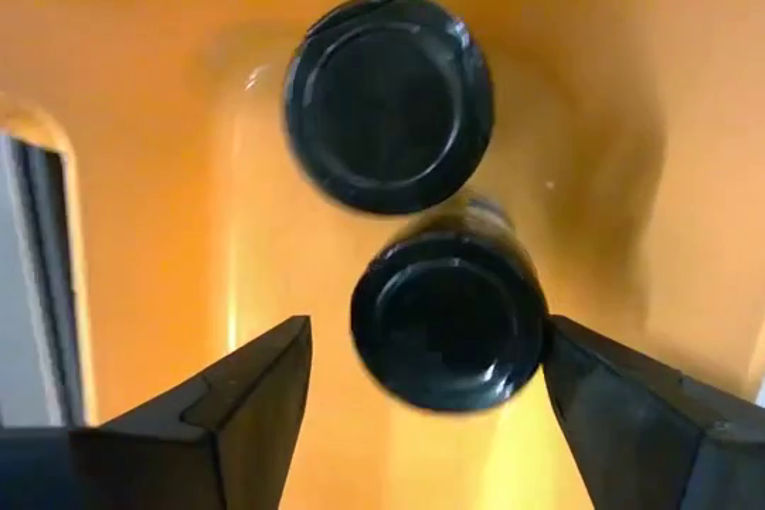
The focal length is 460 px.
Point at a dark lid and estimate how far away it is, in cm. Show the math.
Position in the image: (390, 91)
Opposite edges: (285, 106), (490, 106)
Size in the image = 490 - 285 = 205 px
Physical size ~ 4.0 cm
Distance = focal length * physical size / size in the image = 460 * 4.0 / 205 = 9.0 cm
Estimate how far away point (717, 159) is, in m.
0.09
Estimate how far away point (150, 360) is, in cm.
17.4
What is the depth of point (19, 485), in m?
0.04
